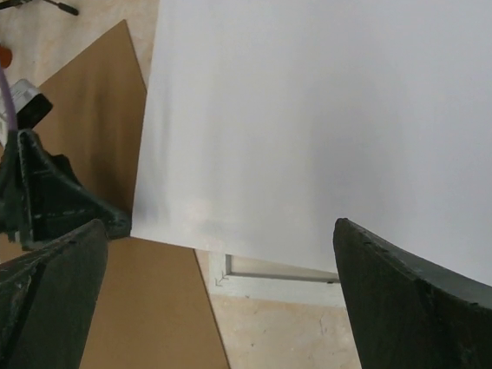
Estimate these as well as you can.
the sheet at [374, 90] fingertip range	211 millimetres
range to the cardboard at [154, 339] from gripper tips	281 millimetres
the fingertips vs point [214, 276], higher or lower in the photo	higher
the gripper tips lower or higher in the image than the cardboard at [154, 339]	higher
